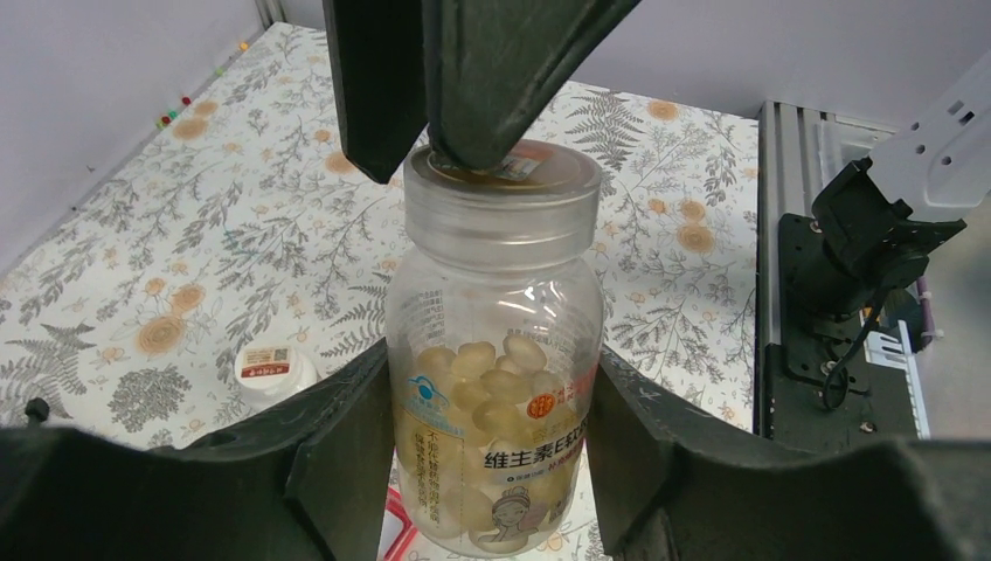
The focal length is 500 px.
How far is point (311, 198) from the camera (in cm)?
55.1
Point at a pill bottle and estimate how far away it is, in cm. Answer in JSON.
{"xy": [493, 300], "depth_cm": 9.6}
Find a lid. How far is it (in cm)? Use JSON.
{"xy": [504, 219], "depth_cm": 8.8}
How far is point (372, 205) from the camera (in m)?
0.547
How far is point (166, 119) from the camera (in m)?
0.637
